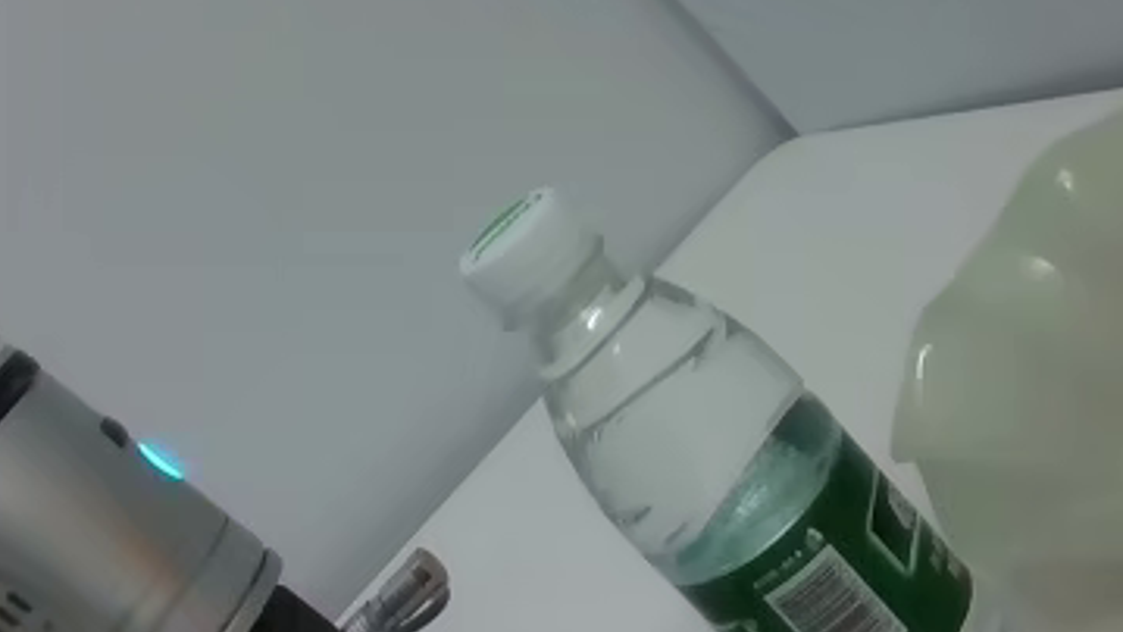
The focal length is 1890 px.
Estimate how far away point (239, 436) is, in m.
0.896
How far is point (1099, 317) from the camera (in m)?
0.545
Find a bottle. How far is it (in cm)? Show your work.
Pixel: (739, 511)
Opposite edges: (654, 569), (825, 408)
Size in pixels = sqrt((825 - 654)^2 + (569 - 408)^2) = 235 px
Physical size: about 5.8 cm
Distance from the camera = focal length * physical size / size in pixels = 1890 * 5.8 / 235 = 46.6 cm
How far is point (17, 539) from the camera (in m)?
0.362
